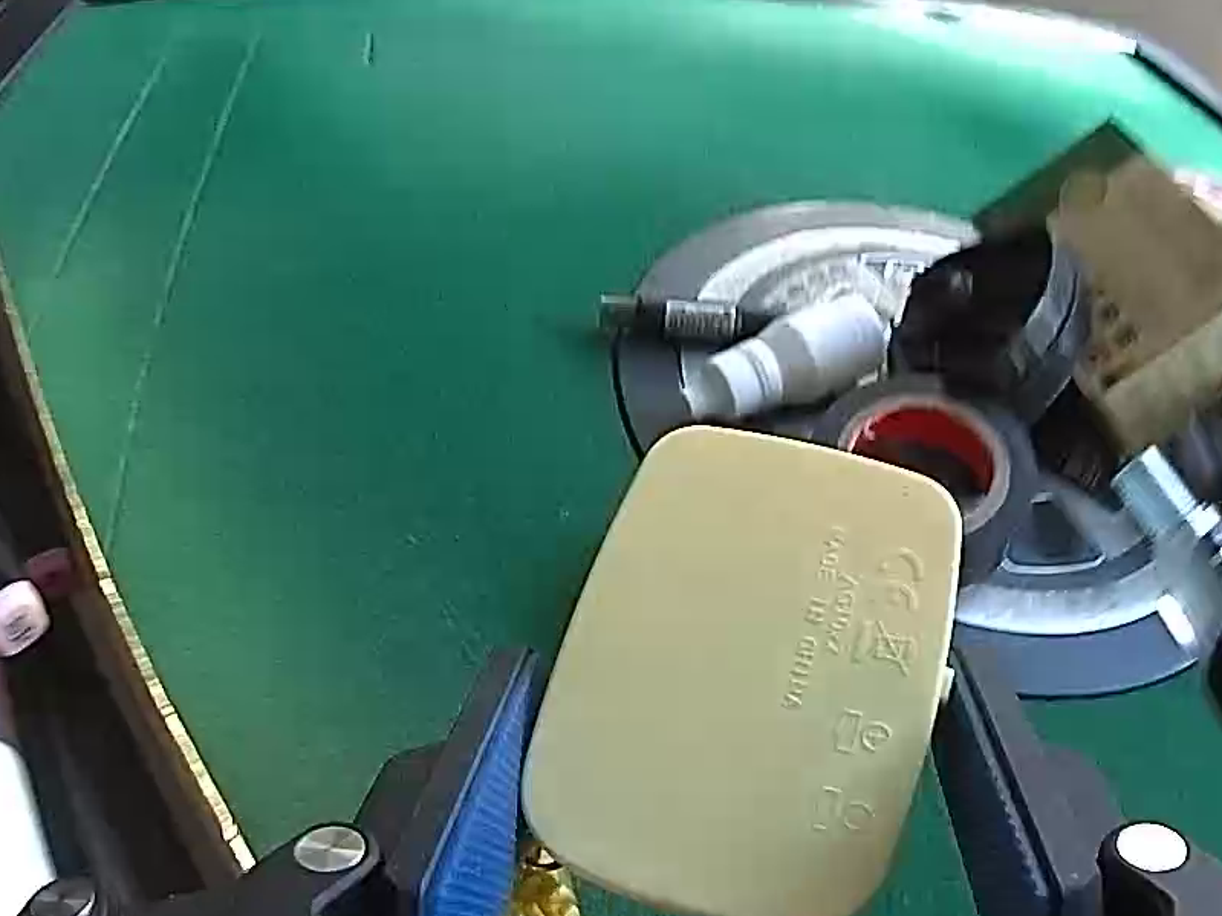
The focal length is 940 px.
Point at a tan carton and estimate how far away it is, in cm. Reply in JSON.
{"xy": [1166, 302], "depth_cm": 26.2}
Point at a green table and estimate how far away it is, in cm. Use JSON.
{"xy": [363, 256], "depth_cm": 29.7}
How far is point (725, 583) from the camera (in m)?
0.11
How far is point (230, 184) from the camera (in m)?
0.31
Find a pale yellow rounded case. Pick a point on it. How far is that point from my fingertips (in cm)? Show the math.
Where the fingertips would meet: pixel (731, 680), depth ~ 13.1 cm
Pale yellow rounded case: pixel (745, 676), depth ~ 10.6 cm
Forward = object depth - fingertip depth = 10.6 - 13.1 = -2.5 cm
Right of the fingertips ~ 0.2 cm
Down from the fingertips ~ -0.7 cm
Straight-line distance = sqrt(forward**2 + right**2 + down**2) = sqrt((-2.5)**2 + 0.2**2 + (-0.7)**2) = 2.6 cm
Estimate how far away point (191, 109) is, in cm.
35.0
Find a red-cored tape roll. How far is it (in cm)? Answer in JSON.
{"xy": [929, 447], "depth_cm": 25.5}
